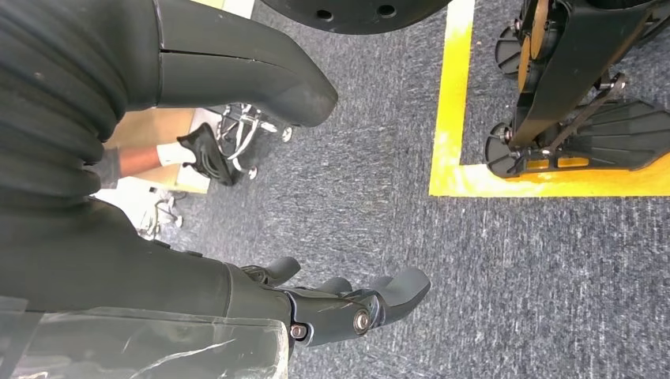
Question: Find the distance between point (565, 223) and the camera. (in metres)
Answer: Looks like 0.496 m.

Question: Is point (265, 219) more distant from the camera than 0.53 m?
Answer: yes

Question: What's the depth to point (292, 182)? (in metres)
Answer: Around 1.048 m.

Question: Tell me the distance from the viewpoint to point (641, 208). (in metres)
Answer: Roughly 0.438 m.

Question: Need depth of point (655, 154) from the camera. (in metres)
Answer: 0.426 m, roughly.

Question: From the camera, how far is point (385, 143)? (in metres)
Answer: 0.797 m, roughly.

